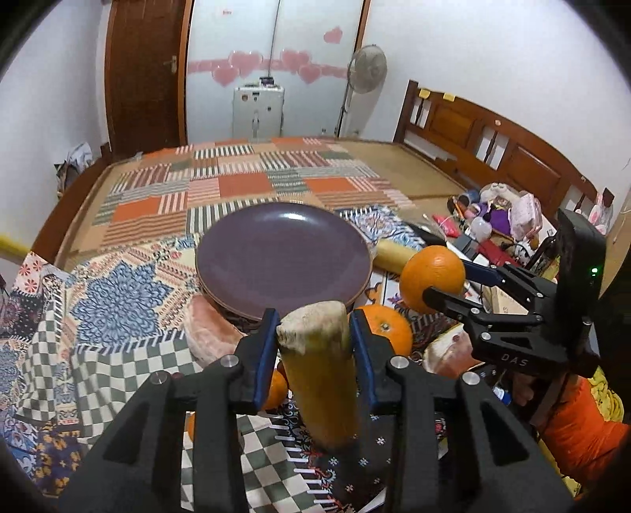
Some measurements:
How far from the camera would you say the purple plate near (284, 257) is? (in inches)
About 11.0 inches
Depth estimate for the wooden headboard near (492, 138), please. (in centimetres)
About 95.4 centimetres
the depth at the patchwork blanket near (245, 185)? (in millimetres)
About 787 millimetres
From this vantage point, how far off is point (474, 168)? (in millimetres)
About 1105 millimetres
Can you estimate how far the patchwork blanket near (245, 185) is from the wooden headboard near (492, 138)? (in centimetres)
About 128.9 centimetres
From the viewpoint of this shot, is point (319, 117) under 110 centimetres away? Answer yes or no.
No
